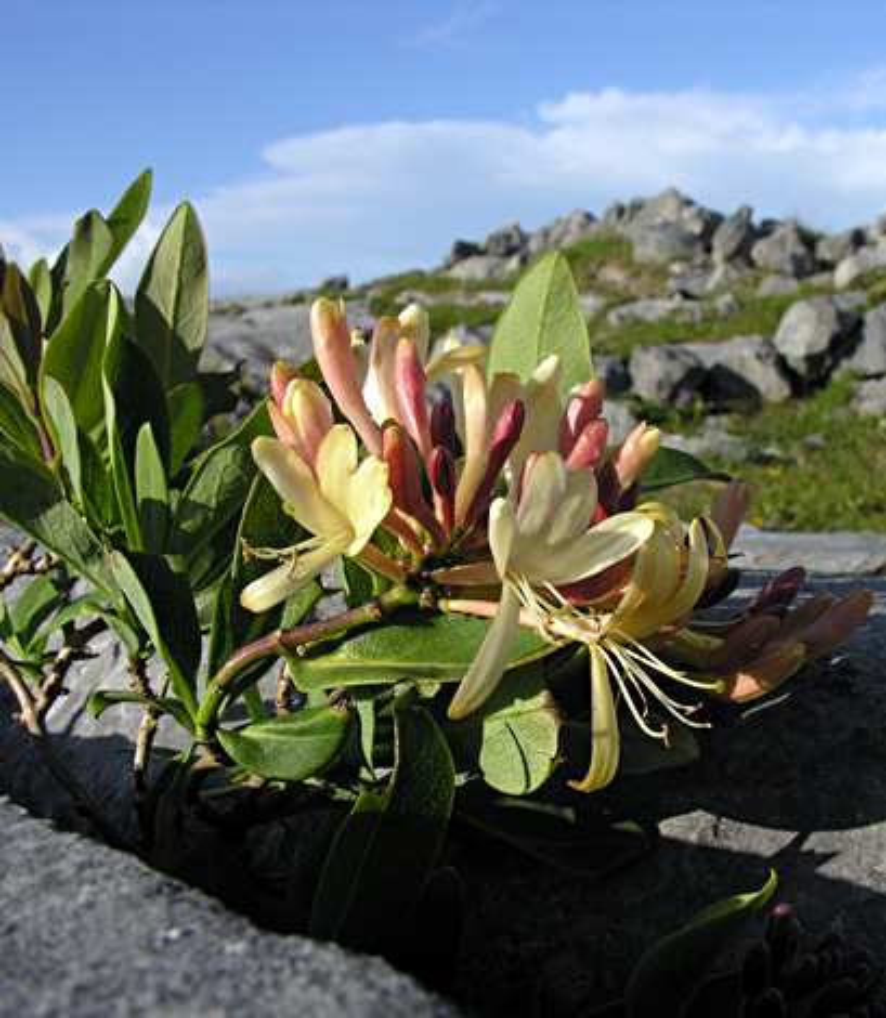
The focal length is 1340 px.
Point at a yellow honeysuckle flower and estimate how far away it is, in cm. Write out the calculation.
Pixel: (542, 559)
Edges: (453, 715), (592, 473)
Size in pixels = √((592 − 453)² + (715 − 473)²) = 279 px
Actual size ≈ 3.7 cm
Depth = focal length × actual size / size in pixels = 1340 × 3.7 / 279 = 17.8 cm
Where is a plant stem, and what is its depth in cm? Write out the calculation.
Pixel: (287, 644)
Edges: (196, 718), (404, 585)
Size in pixels = √((404 − 196)² + (718 − 585)²) = 247 px
Actual size ≈ 3.6 cm
Depth = focal length × actual size / size in pixels = 1340 × 3.6 / 247 = 19.5 cm
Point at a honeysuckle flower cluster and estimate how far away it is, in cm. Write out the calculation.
Pixel: (520, 525)
Edges: (274, 386), (793, 672)
Size in pixels = √((793 − 274)² + (672 − 386)²) = 593 px
Actual size ≈ 8.5 cm
Depth = focal length × actual size / size in pixels = 1340 × 8.5 / 593 = 19.2 cm
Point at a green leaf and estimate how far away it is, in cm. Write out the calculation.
Pixel: (404, 650)
Edges: (289, 666), (538, 635)
Size in pixels = √((538 − 289)² + (666 − 635)²) = 251 px
Actual size ≈ 3.6 cm
Depth = focal length × actual size / size in pixels = 1340 × 3.6 / 251 = 19.2 cm
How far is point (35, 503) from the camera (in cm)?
20.4
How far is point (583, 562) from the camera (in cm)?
18.0
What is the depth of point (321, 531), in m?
0.182
